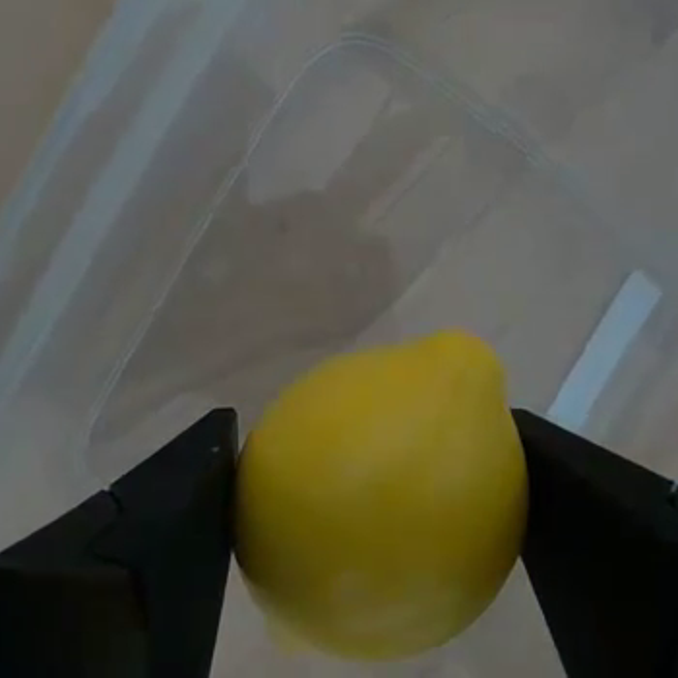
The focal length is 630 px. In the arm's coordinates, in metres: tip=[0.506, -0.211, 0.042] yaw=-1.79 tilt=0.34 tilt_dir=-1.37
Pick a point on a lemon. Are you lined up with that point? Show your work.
Lemon: at (380, 494)
Going straight down, the gripper lands at: (372, 444)
Error right in the image ≈ -0.010 m
Error up in the image ≈ 0.003 m
Image right, in the arm's axes = (cos(yaw), sin(yaw)) = (cos(-1.79), sin(-1.79)) = (-0.217, -0.976)
Image up, in the arm's axes = (-sin(yaw), cos(yaw)) = (0.976, -0.217)
Move = error right × image right + error up × image up = -0.010 × (-0.217, -0.976) + 0.003 × (0.976, -0.217) = (0.005, 0.009) m
Target = tip + move = (0.506, -0.211) + (0.005, 0.009) = (0.511, -0.202) m
Distance to move = √(0.005² + 0.009²) = 0.010 m
Lined up (within 0.02 m)? 0.010 < 0.02, so yes
